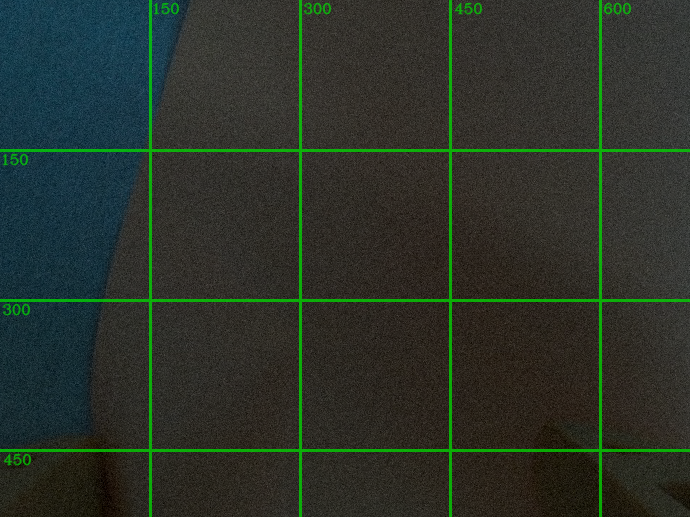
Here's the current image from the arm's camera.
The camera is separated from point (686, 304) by 0.11 m.
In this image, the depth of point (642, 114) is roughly 0.12 m.
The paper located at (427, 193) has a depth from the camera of 0.11 m.
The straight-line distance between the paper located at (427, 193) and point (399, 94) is 0.02 m.
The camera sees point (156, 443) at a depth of 0.10 m.
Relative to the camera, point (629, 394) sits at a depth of 0.11 m.
